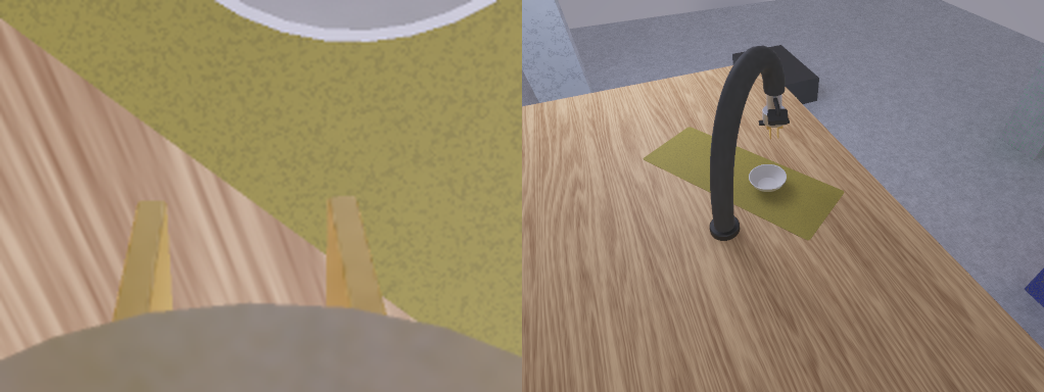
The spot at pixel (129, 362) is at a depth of 2.1in.
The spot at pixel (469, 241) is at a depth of 12.3in.
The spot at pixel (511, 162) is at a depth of 11.7in.
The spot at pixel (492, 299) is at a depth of 12.7in.
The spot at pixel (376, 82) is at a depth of 11.2in.
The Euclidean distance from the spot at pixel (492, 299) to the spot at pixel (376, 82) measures 3.5in.
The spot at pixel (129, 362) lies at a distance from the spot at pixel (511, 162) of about 10.2in.
